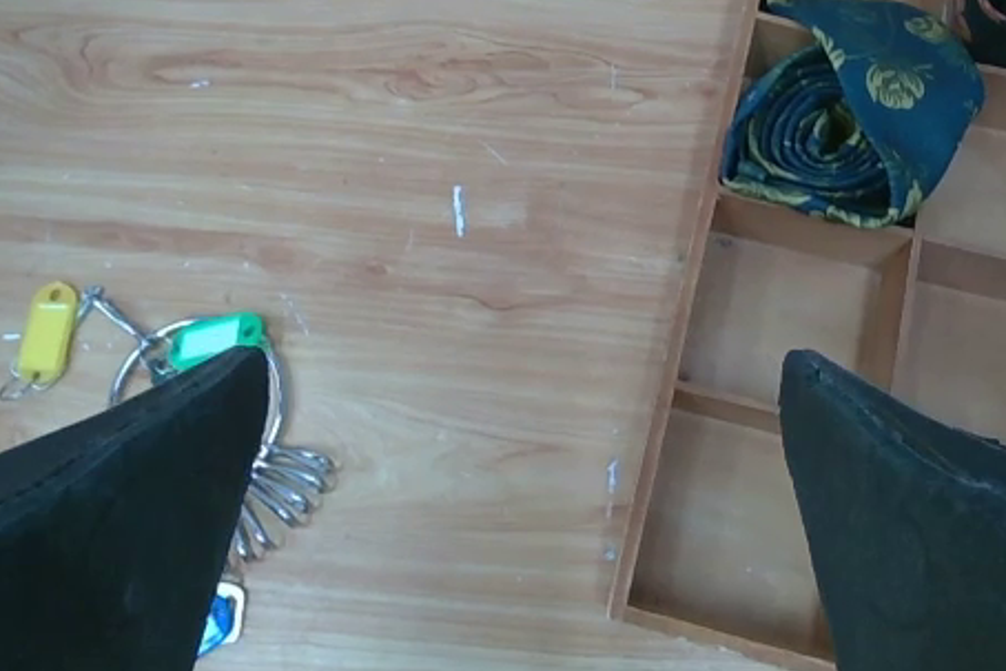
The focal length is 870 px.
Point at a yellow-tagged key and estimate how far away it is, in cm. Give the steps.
Position in the image: (43, 357)
Opposite edges: (36, 386), (60, 283)
Size in pixels = √((60 − 36)² + (386 − 283)²) = 106 px
True size ≈ 5.0 cm
Depth = focal length × true size / size in pixels = 870 × 5.0 / 106 = 41.0 cm
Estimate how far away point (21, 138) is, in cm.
44.2
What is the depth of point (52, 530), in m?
0.09
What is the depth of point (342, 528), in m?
0.37
